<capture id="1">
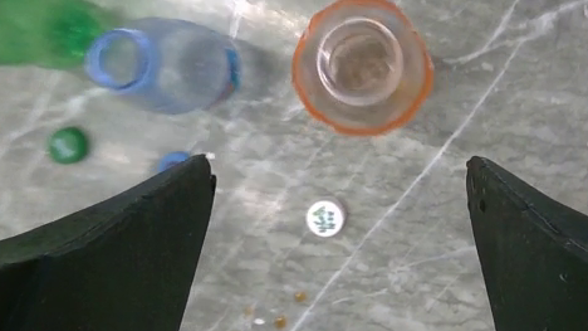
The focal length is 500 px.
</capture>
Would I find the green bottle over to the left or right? left
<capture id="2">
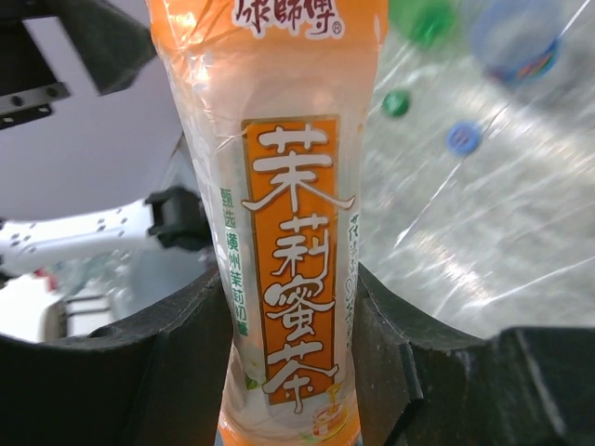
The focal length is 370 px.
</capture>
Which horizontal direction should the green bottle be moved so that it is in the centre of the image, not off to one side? left
